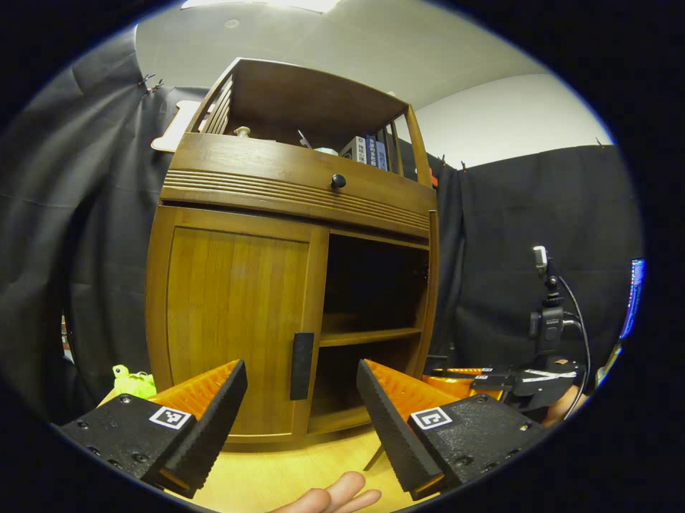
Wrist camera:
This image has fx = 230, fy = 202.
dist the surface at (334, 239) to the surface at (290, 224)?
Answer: Looks like 8 centimeters.
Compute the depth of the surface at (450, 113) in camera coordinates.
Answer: About 127 centimeters from the camera.
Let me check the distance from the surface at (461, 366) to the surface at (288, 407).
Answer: ~111 centimeters
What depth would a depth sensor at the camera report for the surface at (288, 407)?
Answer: It's roughly 30 centimeters from the lens.
